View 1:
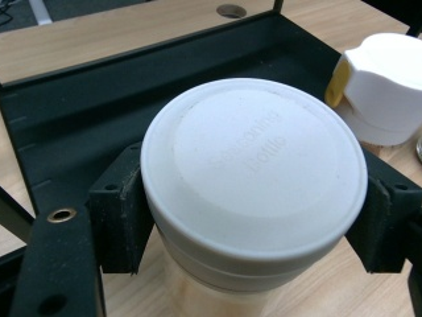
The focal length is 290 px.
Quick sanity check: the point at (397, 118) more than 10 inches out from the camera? no
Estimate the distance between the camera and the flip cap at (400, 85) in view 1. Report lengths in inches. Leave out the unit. 6.1
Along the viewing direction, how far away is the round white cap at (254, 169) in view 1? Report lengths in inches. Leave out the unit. 2.8
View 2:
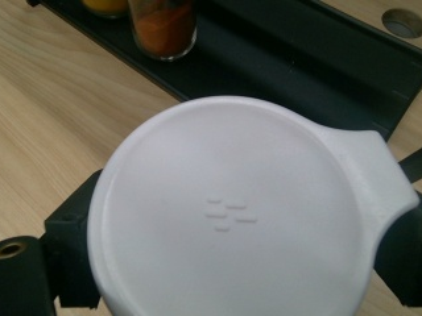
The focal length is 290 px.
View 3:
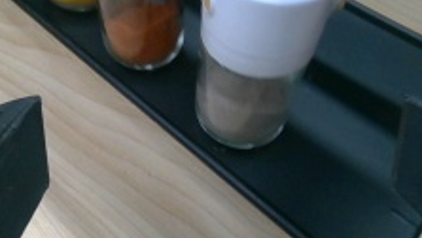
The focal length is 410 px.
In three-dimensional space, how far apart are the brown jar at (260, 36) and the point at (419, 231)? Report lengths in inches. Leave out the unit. 6.3
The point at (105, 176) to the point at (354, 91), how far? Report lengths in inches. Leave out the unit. 7.3
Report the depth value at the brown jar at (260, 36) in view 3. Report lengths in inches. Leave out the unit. 7.0
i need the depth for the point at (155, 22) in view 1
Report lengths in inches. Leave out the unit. 17.0
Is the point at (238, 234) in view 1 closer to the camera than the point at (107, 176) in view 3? yes
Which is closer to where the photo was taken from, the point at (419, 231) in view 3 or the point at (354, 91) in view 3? point at (419, 231) in view 3
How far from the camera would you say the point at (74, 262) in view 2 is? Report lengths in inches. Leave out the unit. 2.7
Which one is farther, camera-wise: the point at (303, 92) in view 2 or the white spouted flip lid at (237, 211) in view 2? point at (303, 92) in view 2
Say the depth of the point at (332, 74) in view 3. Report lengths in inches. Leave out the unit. 12.3
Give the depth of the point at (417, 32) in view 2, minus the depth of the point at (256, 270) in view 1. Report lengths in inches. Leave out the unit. 10.4
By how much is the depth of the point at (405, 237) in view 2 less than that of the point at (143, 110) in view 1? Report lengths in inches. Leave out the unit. 8.8
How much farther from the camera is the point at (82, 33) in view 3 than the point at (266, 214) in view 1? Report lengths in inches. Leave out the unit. 9.9
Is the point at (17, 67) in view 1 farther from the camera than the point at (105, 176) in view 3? yes
